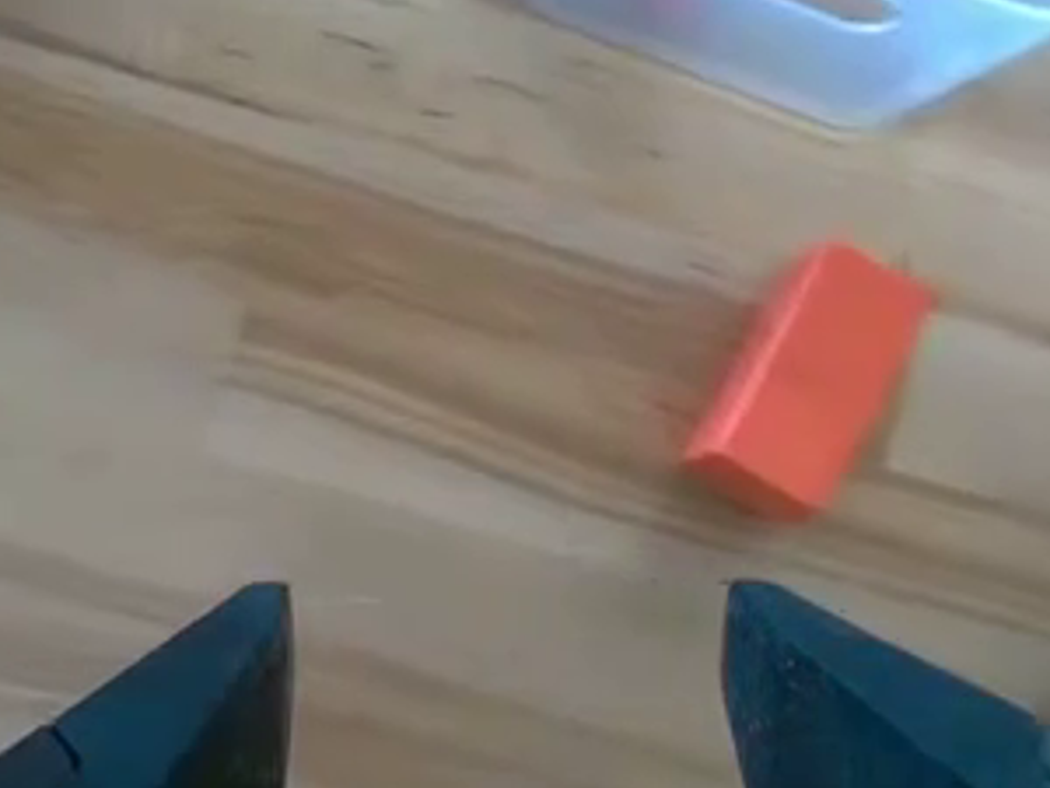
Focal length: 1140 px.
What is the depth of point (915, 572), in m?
0.289
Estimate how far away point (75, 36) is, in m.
0.287
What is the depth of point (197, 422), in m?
0.278
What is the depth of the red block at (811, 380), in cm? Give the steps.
Real span ≈ 6.6 cm
Edges: (745, 508), (875, 260)
Span in the image = sqrt((875 - 745)^2 + (508 - 260)^2) = 280 px
Distance = focal length * real span / span in the image = 1140 * 6.6 / 280 = 26.9 cm
